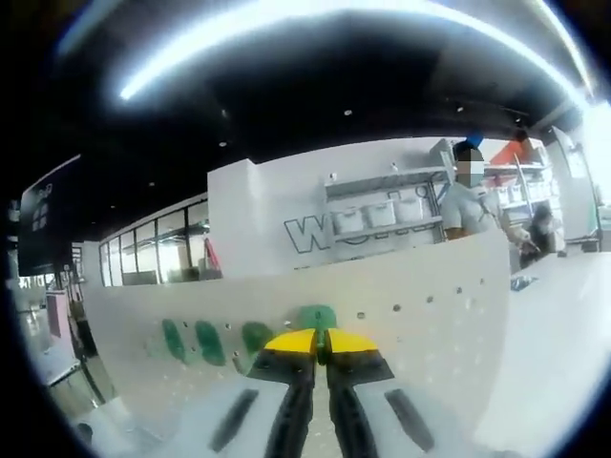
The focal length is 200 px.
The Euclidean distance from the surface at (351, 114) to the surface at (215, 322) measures 2.59 m.
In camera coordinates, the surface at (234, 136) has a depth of 2.21 m.
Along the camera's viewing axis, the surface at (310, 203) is 2.75 m out.
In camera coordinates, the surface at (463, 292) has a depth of 0.12 m.
